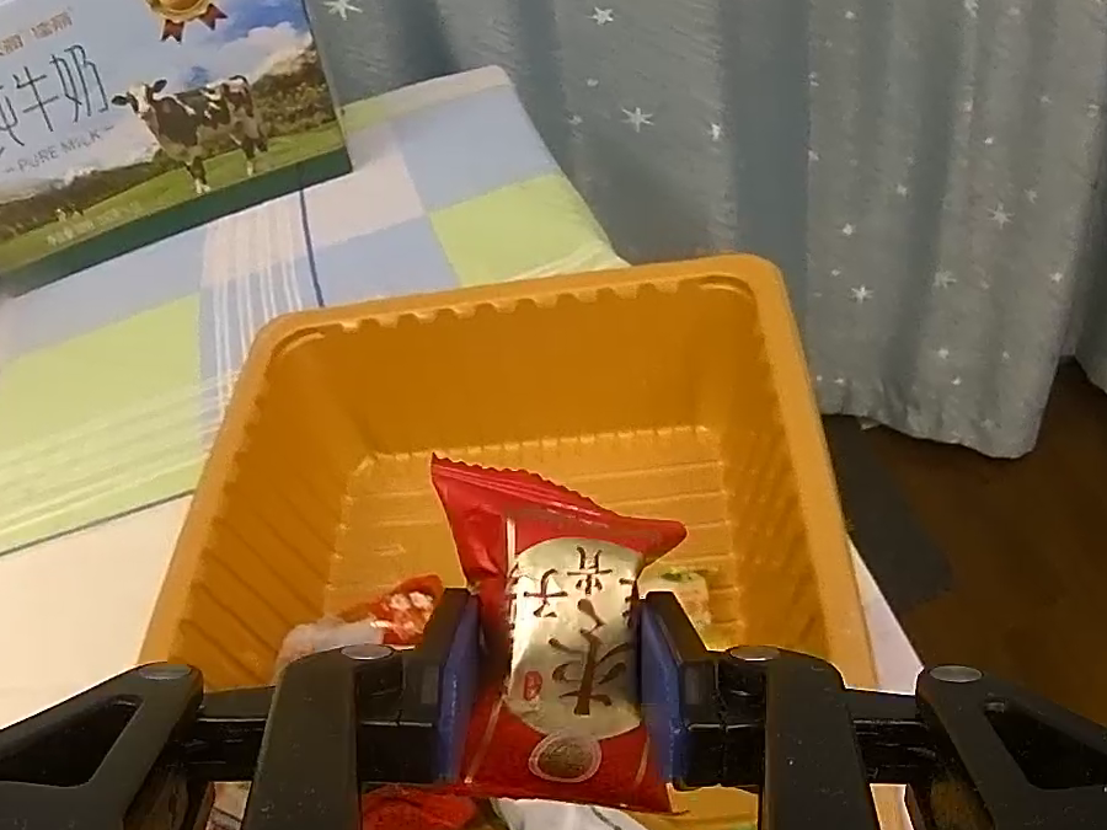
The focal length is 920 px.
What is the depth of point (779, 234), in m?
1.083
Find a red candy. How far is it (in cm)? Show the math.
Location: (550, 566)
Opposite edges: (540, 797), (559, 485)
Apparent span = √((559 - 540)² + (797 - 485)²) = 313 px
True span ≈ 4.9 cm
Distance from the camera = focal length · true span / apparent span = 920 · 4.9 / 313 = 14.4 cm
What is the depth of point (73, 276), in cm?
58.3
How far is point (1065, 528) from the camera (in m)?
1.177
